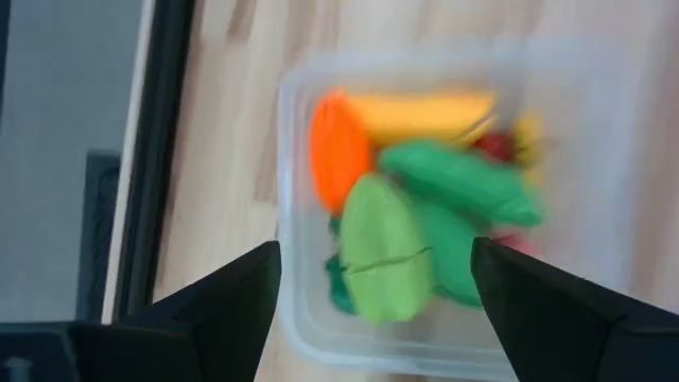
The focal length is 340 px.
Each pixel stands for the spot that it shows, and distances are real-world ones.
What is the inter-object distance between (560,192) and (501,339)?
0.577 feet

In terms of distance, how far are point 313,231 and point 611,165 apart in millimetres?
205

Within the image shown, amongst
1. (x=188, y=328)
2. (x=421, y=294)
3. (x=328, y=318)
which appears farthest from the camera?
(x=328, y=318)

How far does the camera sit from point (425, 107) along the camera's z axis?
0.20 m

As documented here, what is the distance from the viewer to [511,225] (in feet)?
0.62

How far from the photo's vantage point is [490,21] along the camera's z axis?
229 mm

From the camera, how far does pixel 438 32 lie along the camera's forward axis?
235 millimetres

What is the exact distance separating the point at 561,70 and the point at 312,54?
0.556 ft

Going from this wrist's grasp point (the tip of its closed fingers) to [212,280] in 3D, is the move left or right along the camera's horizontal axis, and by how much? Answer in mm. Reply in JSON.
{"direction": "left", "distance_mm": 39}

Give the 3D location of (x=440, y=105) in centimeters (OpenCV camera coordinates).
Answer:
(5.8, -5.3, 20.2)

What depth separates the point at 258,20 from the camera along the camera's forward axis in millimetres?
257

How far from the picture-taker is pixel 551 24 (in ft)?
0.73

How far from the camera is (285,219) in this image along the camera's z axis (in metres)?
0.26

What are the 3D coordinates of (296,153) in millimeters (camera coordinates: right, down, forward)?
(-35, -31, 256)

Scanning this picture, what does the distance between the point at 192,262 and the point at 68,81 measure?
4.624 ft

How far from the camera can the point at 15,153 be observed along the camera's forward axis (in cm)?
132.0

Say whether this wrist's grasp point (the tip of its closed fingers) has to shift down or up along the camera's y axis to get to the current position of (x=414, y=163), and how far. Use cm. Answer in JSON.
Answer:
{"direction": "up", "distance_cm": 3.6}

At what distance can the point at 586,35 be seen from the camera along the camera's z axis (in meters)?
0.22

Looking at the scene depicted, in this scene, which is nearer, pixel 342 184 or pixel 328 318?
pixel 342 184

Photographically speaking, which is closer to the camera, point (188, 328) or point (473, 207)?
point (188, 328)

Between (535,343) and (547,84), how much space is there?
0.20 metres

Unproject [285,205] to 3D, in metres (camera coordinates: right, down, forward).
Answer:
(-0.043, 0.008, 0.260)

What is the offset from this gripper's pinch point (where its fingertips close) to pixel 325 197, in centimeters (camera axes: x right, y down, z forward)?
(-2.0, -1.7, 8.7)

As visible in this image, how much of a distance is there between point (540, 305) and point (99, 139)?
1.51 metres

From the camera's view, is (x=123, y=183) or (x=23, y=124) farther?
(x=23, y=124)

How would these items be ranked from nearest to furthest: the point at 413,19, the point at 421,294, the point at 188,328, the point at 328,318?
the point at 188,328 < the point at 421,294 < the point at 413,19 < the point at 328,318

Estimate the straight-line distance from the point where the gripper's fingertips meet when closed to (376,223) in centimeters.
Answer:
6.3
